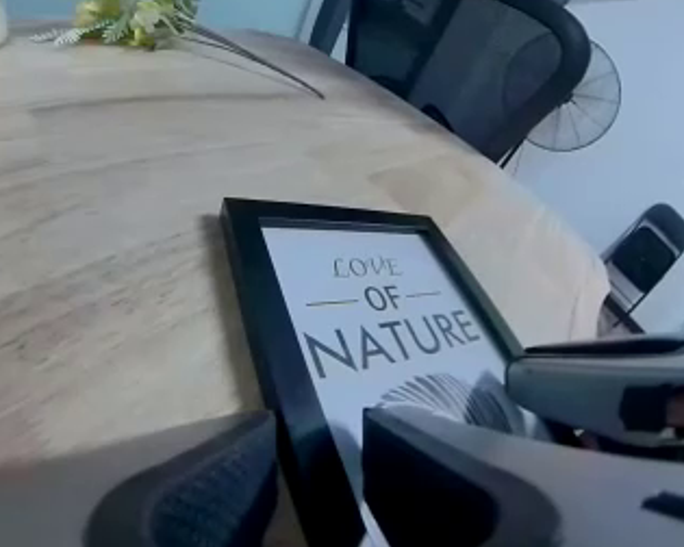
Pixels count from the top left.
Depth comparison between point (328, 207) and point (517, 274): which is farther?
point (517, 274)

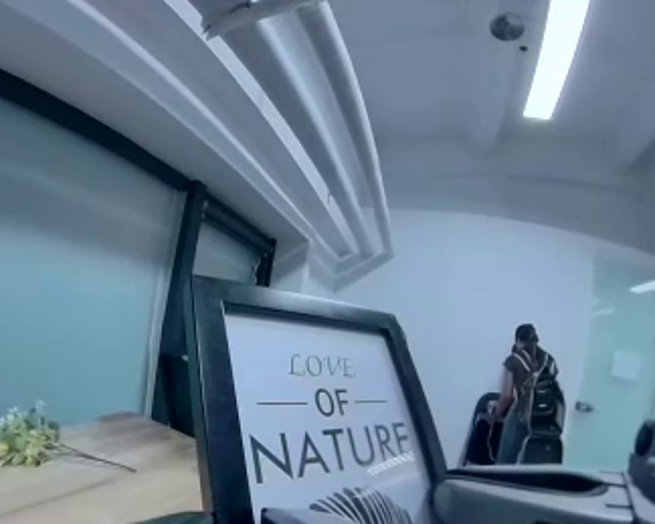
Depth comparison between point (138, 486) and point (399, 108): which is farther?
point (399, 108)

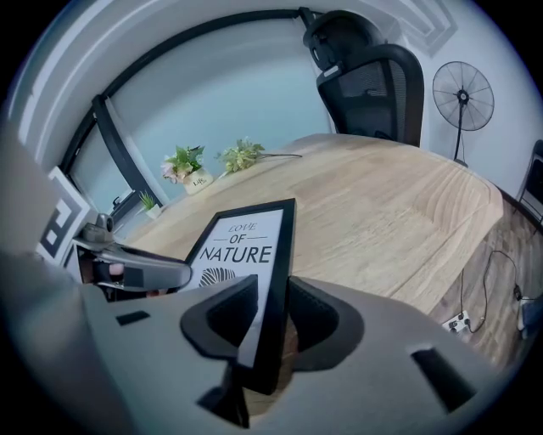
Depth comparison between point (292, 185) and point (321, 241): which is farther?
point (292, 185)

